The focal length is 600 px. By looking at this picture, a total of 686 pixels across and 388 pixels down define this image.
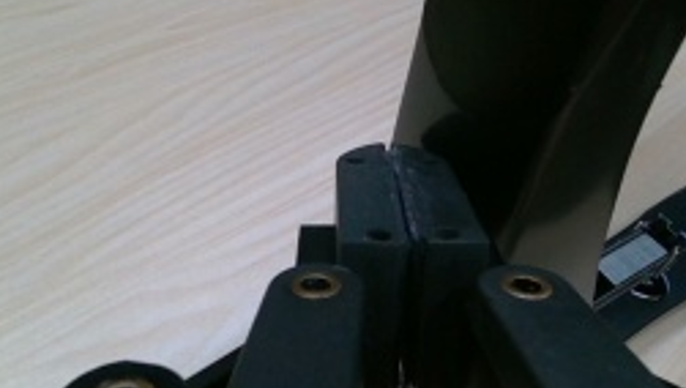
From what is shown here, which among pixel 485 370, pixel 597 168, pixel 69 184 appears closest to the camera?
pixel 485 370

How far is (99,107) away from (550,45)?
283 mm

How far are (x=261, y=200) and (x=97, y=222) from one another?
7.4 centimetres

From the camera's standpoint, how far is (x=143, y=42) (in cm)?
36.0

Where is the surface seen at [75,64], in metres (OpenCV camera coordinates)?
(-0.153, -0.074, 0.339)

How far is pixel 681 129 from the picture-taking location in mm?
358

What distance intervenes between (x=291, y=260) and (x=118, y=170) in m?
0.098

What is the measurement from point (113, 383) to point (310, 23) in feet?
1.173

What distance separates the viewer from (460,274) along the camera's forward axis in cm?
8.0

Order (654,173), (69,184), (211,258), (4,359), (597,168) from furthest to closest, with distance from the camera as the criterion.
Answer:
1. (654,173)
2. (69,184)
3. (211,258)
4. (4,359)
5. (597,168)

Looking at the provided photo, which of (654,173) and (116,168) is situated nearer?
(116,168)

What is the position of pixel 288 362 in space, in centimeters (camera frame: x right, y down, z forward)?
(-0.6, 1.8, 6.2)

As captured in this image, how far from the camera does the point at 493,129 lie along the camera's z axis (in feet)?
0.320

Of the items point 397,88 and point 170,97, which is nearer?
point 170,97

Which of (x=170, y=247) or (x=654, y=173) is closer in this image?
(x=170, y=247)

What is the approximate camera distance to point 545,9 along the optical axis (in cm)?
8.3

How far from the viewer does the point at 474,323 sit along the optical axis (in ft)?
0.250

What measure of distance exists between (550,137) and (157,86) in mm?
282

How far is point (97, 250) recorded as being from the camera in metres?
0.256

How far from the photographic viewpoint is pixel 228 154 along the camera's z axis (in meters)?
0.303

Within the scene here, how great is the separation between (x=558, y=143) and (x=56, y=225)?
235 millimetres

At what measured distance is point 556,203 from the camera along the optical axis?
4.11 inches

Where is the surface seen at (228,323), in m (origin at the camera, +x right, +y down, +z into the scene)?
(-0.046, 0.052, 0.239)
